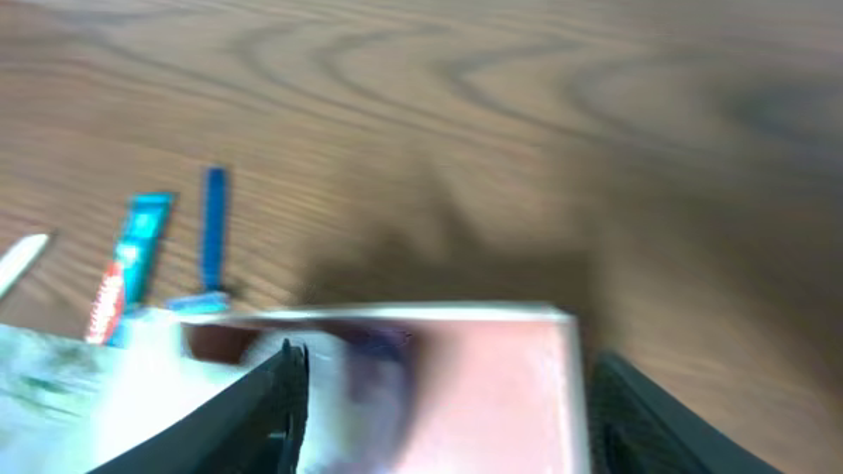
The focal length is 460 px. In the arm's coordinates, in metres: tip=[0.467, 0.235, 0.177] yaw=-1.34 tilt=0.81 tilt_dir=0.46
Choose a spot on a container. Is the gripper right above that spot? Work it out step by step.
Container: pixel (515, 375)
Going straight down, the gripper lands at: (523, 386)
Error right in the image ≈ -0.005 m
Error up in the image ≈ 0.005 m
Image right, in the arm's axes = (cos(yaw), sin(yaw)) = (cos(-1.34), sin(-1.34)) = (0.229, -0.973)
Image up, in the arm's axes = (-sin(yaw), cos(yaw)) = (0.973, 0.229)
Move = error right × image right + error up × image up = -0.005 × (0.229, -0.973) + 0.005 × (0.973, 0.229) = (0.004, 0.006) m
New position = tip + move = (0.467, 0.235) + (0.004, 0.006) = (0.471, 0.241) m
Distance to move = √(0.004² + 0.006²) = 0.007 m
Lined up (within 0.02 m)? 0.007 < 0.02, so yes
